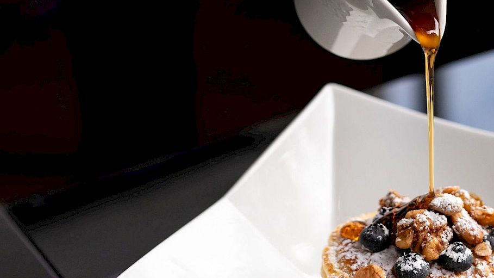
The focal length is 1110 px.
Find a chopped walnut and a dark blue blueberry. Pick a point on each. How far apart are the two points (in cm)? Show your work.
Chopped walnut: pixel (424, 233), depth: about 50.0 cm
Dark blue blueberry: pixel (411, 269), depth: about 49.2 cm
Gap across the image: about 1.7 cm
Depth gap = 50.0 - 49.2 = 0.8 cm
Distance = sqrt(gap across the image^2 + depth gap^2) = sqrt(1.7^2 + 0.8^2) = 1.9 cm
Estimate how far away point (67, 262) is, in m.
0.59
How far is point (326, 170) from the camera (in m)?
0.66
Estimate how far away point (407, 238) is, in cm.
50.3
